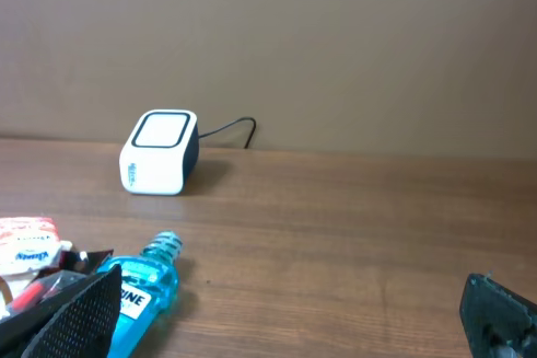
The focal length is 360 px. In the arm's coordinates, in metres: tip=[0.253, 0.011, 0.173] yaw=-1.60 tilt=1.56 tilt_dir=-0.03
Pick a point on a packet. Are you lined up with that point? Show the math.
Packet: pixel (25, 242)
Spot straight below the gripper: below the picture
Offset right in the picture ≈ -0.244 m
Offset up in the picture ≈ 0.187 m
Picture right, in the arm's axes = (cos(yaw), sin(yaw)) = (cos(-1.60), sin(-1.60)) = (-0.029, -1.000)
Picture up, in the arm's axes = (-sin(yaw), cos(yaw)) = (1.000, -0.029)
Move = offset right × picture right + offset up × picture up = -0.244 × (-0.029, -1.000) + 0.187 × (1.000, -0.029) = (0.194, 0.239) m
New position = tip + move = (0.253, 0.011) + (0.194, 0.239) = (0.447, 0.250) m
Distance to move = √(0.194² + 0.239²) = 0.308 m
Lined up (within 0.02 m)? 0.308 ≥ 0.02, so no
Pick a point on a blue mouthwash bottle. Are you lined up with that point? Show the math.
Blue mouthwash bottle: pixel (149, 274)
Spot straight below the gripper: below the picture
Offset right in the picture ≈ -0.122 m
Offset up in the picture ≈ 0.164 m
Picture right, in the arm's axes = (cos(yaw), sin(yaw)) = (cos(-1.60), sin(-1.60)) = (-0.029, -1.000)
Picture up, in the arm's axes = (-sin(yaw), cos(yaw)) = (1.000, -0.029)
Move = offset right × picture right + offset up × picture up = -0.122 × (-0.029, -1.000) + 0.164 × (1.000, -0.029) = (0.168, 0.117) m
New position = tip + move = (0.253, 0.011) + (0.168, 0.117) = (0.421, 0.128) m
Distance to move = √(0.168² + 0.117²) = 0.205 m
Lined up (within 0.02 m)? 0.205 ≥ 0.02, so no
